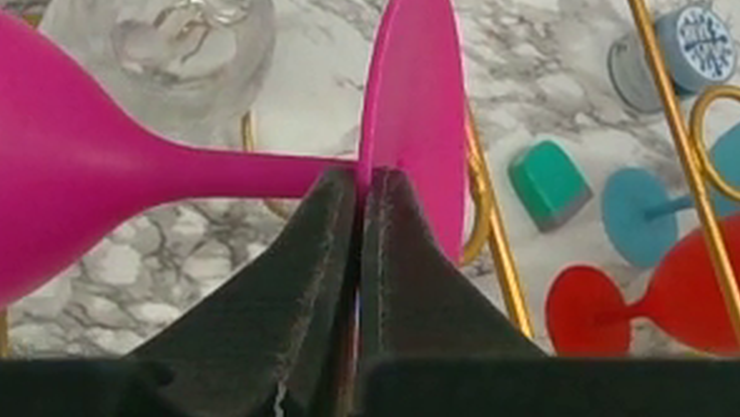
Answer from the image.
Operator: What's the minimum gripper opening that fits around the teal block?
1) 3.4 inches 2) 0.5 inches 3) 1.7 inches 4) 0.9 inches
Robot: 3) 1.7 inches
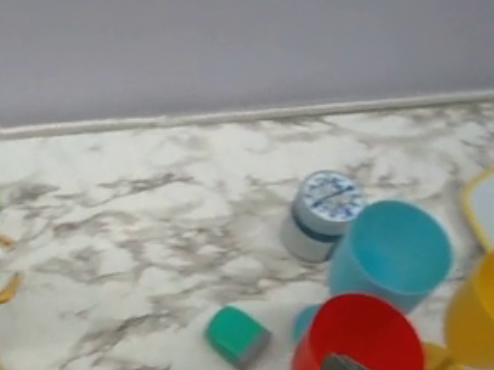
Operator: What's the minimum gripper opening that fits around the small green eraser?
1) 9.2 inches 2) 4.4 inches 3) 2.1 inches
Robot: 3) 2.1 inches
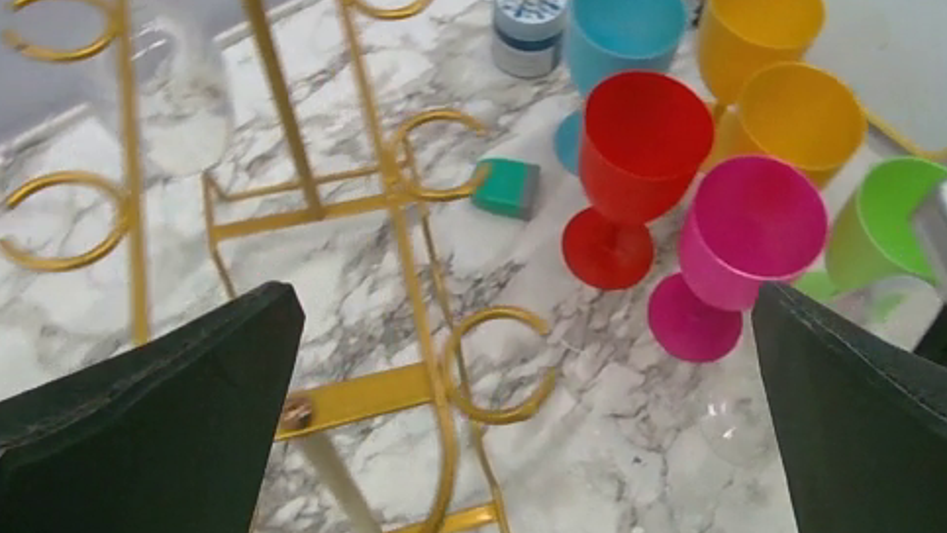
Operator: What's the minimum gripper opening that fits around the small teal block?
1) 0.8 inches 2) 1.2 inches 3) 1.7 inches
Robot: 3) 1.7 inches
